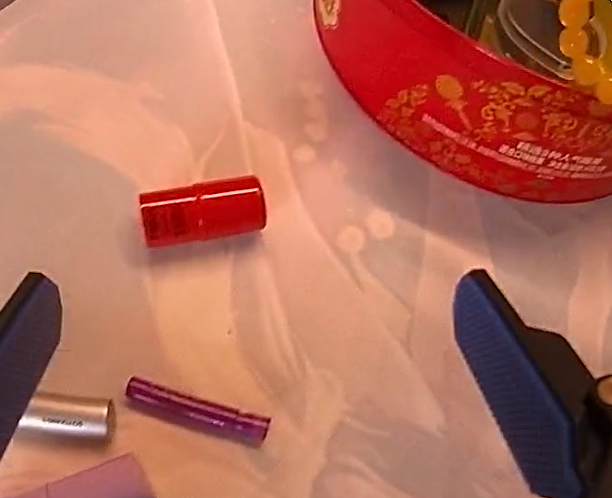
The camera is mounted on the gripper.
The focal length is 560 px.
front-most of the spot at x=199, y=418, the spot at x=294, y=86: The spot at x=199, y=418.
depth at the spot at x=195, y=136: 27.4 centimeters.
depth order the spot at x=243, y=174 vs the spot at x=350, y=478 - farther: The spot at x=243, y=174.
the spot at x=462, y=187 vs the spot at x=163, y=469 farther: The spot at x=462, y=187.
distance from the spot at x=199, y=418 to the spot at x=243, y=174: 11.8 centimeters.
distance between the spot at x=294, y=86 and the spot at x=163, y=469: 20.4 centimeters.
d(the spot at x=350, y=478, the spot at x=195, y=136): 17.9 centimeters.
